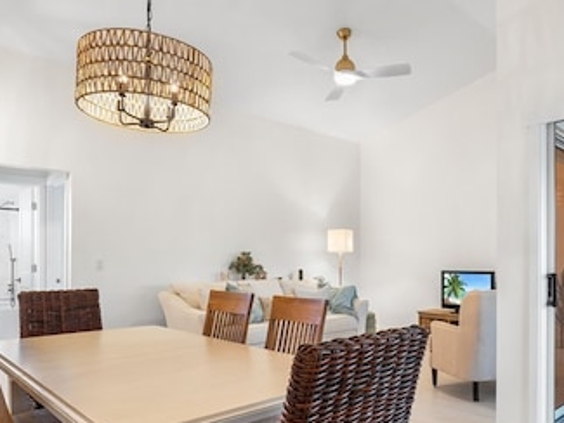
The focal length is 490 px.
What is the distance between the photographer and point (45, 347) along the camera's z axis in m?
2.32

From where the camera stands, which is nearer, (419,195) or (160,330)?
(160,330)

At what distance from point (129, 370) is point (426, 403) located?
260cm

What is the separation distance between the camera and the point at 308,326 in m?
2.27

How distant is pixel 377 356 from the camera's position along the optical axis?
3.29 feet

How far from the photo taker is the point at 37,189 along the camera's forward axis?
5695 millimetres

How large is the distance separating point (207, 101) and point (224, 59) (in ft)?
9.51

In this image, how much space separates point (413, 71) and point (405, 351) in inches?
194

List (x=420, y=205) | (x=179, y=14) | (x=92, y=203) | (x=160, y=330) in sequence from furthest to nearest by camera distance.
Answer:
(x=420, y=205) → (x=92, y=203) → (x=179, y=14) → (x=160, y=330)

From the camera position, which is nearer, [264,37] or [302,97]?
[264,37]

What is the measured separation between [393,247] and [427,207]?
826 millimetres

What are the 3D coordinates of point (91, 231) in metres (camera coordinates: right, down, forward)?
(-1.82, 0.23, 5.19)

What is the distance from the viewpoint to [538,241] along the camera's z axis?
2.63 m

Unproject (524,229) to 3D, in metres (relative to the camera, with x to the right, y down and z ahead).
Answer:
(1.44, 0.11, 2.69)

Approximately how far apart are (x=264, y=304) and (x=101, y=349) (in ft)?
9.99

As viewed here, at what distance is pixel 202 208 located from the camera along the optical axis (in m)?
5.92

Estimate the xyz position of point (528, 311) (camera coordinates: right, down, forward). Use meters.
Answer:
(1.45, 0.58, 2.63)

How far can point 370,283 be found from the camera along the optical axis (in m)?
7.09

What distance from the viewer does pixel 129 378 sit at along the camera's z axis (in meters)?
1.67

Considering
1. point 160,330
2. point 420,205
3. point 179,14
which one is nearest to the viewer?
point 160,330

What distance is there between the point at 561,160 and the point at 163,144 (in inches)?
163

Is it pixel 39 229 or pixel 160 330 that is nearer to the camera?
pixel 160 330

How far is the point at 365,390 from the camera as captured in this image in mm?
1011
